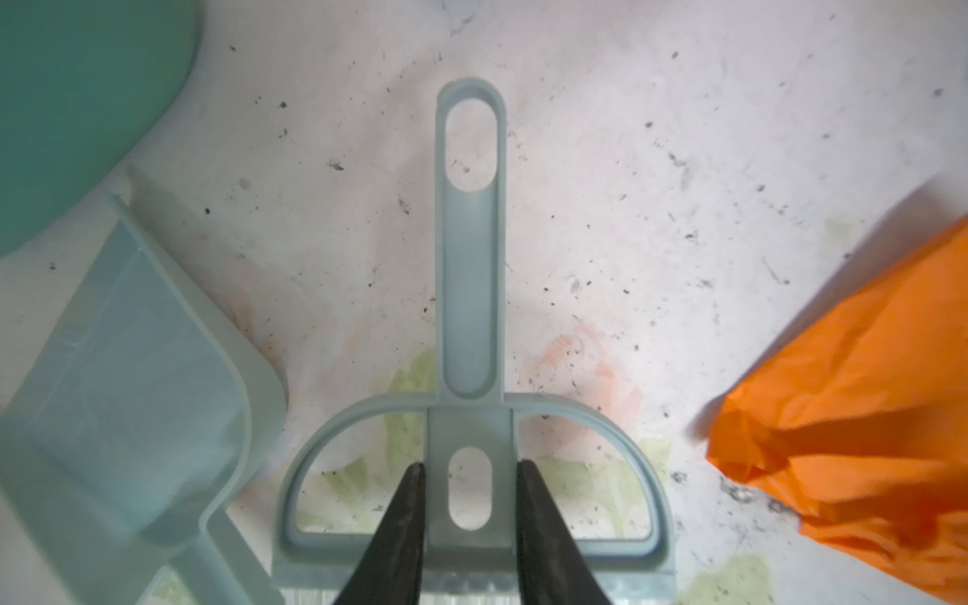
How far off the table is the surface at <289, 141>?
Around 0 mm.

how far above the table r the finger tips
Around 42 mm.

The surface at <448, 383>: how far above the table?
Around 43 mm.

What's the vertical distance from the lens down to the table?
Around 130 mm.

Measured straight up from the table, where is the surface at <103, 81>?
Around 25 mm.

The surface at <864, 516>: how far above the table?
Around 19 mm.

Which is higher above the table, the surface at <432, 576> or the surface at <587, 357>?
The surface at <432, 576>.

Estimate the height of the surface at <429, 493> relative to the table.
Around 45 mm.

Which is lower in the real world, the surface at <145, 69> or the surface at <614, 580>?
The surface at <145, 69>.

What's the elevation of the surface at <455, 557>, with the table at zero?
Around 47 mm.

